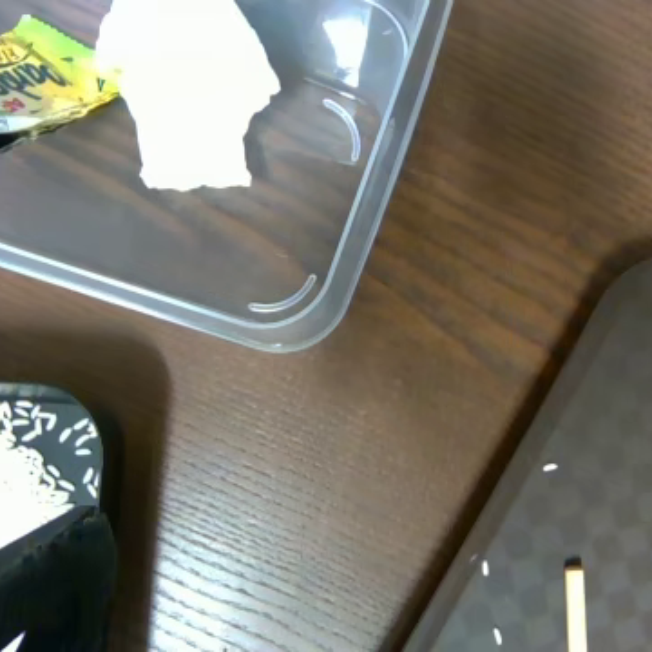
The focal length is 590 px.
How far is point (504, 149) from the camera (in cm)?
27.3
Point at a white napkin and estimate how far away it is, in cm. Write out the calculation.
Position in the image: (178, 46)
Edge pixels: (122, 95), (272, 95)
Size in pixels = 272 - 122 = 150 px
Physical size ≈ 6.1 cm
Distance = focal length * physical size / size in pixels = 590 * 6.1 / 150 = 24.0 cm
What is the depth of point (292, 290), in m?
0.256
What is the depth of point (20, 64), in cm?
22.5
